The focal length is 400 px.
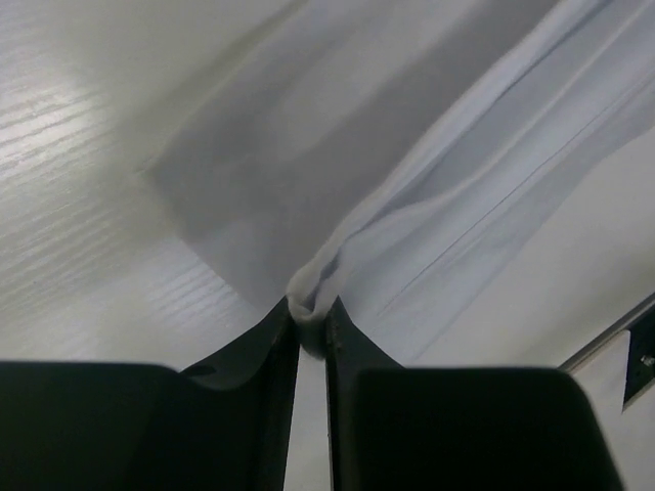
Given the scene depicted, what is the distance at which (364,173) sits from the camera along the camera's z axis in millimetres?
205

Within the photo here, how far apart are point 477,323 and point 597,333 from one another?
15.9cm

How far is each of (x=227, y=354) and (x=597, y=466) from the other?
0.231 ft

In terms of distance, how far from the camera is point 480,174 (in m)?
0.23

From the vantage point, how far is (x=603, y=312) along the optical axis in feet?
1.16

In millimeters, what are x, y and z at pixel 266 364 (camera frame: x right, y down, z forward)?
(-12, 23, 80)

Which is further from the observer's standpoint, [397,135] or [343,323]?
[397,135]

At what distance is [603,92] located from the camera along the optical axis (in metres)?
0.25

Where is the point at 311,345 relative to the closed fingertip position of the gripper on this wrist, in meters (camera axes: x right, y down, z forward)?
(0.001, 0.014, -0.020)

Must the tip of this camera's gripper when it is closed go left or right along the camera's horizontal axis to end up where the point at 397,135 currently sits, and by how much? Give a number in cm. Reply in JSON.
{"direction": "right", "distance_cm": 4.2}

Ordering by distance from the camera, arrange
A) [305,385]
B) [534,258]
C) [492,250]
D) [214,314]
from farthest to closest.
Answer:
1. [534,258]
2. [492,250]
3. [305,385]
4. [214,314]

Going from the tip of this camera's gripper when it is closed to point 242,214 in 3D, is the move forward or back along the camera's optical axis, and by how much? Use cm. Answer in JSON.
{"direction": "forward", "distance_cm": 3.6}

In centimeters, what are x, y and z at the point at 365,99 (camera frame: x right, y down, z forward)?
(1.8, -7.1, 19.1)

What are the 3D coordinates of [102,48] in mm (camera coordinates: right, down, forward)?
(-81, -72, 143)

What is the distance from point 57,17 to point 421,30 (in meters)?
0.15

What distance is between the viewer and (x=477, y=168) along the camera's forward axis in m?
0.23

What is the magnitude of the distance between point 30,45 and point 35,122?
0.082ft

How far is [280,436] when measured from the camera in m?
0.10

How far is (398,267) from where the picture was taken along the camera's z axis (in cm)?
22.5

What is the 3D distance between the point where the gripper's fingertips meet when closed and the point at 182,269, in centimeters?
6.9

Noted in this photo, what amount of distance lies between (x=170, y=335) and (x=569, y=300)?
0.30 m

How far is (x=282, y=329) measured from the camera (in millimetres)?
103

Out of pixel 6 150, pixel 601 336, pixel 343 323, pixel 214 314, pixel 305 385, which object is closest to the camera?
pixel 343 323

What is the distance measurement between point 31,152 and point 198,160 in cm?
5.9

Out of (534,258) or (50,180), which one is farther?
(534,258)

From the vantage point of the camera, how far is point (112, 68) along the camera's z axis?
0.479ft

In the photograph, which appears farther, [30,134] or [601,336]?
[601,336]
